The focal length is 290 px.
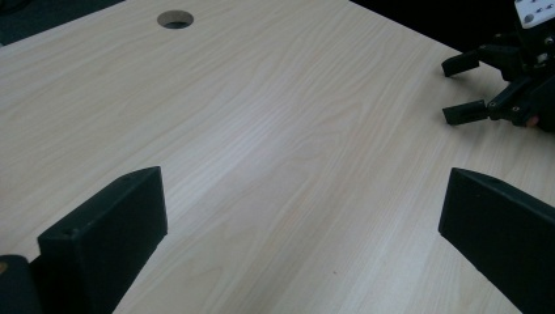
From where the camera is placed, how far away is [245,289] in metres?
0.21

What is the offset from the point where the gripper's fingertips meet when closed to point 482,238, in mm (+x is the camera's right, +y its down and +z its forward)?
(45, 14, -39)

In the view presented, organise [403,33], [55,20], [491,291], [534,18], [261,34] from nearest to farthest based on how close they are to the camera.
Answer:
1. [491,291]
2. [534,18]
3. [261,34]
4. [403,33]
5. [55,20]

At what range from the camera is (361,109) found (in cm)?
33.6

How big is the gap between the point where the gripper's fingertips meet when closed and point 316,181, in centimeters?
16.0

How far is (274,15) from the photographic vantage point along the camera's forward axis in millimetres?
430

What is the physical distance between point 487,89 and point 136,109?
1.453 feet

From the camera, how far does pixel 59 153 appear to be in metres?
0.26

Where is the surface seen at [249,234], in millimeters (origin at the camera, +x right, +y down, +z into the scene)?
(-23, 64, 235)

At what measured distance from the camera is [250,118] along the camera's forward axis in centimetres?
30.7

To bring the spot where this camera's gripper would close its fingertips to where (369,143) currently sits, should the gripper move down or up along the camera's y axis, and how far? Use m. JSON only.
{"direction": "up", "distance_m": 0.023}

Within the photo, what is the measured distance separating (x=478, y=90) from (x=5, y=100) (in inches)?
21.86

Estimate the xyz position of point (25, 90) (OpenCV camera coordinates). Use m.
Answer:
(-0.266, -0.070, 0.297)

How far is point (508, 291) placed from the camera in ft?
0.23

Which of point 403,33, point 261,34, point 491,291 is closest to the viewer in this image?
point 491,291

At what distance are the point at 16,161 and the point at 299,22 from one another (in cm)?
37.8

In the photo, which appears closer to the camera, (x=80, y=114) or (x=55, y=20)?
(x=80, y=114)

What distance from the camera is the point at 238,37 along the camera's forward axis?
1.273 ft

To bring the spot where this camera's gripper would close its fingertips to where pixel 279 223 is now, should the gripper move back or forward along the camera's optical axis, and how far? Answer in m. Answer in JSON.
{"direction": "forward", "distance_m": 0.130}

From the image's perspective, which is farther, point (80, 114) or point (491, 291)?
point (80, 114)

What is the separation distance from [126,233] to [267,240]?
17.4 cm

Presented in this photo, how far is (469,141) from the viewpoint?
324mm

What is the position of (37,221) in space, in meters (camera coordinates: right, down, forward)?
(-0.190, 0.051, 0.223)

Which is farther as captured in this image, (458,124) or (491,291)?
(458,124)

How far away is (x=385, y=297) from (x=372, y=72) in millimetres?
278

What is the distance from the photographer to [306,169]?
277 mm

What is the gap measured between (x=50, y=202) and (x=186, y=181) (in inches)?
4.30
